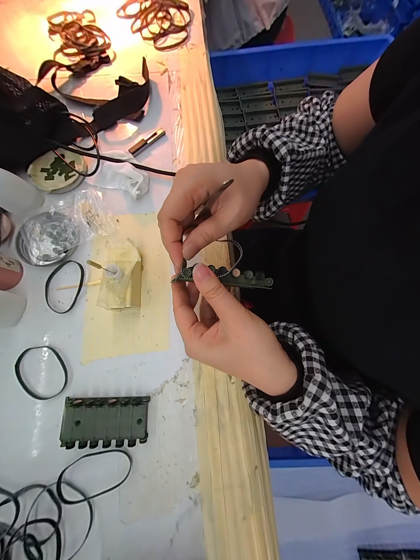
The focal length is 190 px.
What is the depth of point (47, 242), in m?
0.25
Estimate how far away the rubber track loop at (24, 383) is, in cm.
22.6
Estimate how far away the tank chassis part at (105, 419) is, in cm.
20.9
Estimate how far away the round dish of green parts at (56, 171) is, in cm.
28.8
